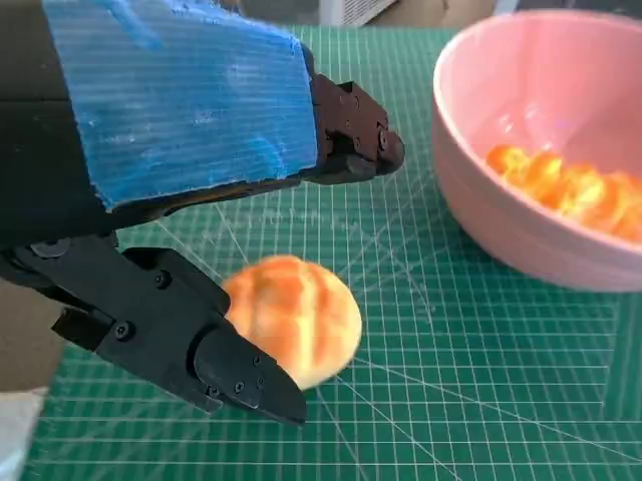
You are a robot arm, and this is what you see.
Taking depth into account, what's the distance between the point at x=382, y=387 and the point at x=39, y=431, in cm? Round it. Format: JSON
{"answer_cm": 17}
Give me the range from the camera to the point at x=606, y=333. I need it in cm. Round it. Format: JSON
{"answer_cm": 23}
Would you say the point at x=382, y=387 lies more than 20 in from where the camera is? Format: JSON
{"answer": false}
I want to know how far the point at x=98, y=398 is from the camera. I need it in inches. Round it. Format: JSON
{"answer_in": 8}
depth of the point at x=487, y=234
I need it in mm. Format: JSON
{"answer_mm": 203}
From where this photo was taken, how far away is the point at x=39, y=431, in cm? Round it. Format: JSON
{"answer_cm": 19}
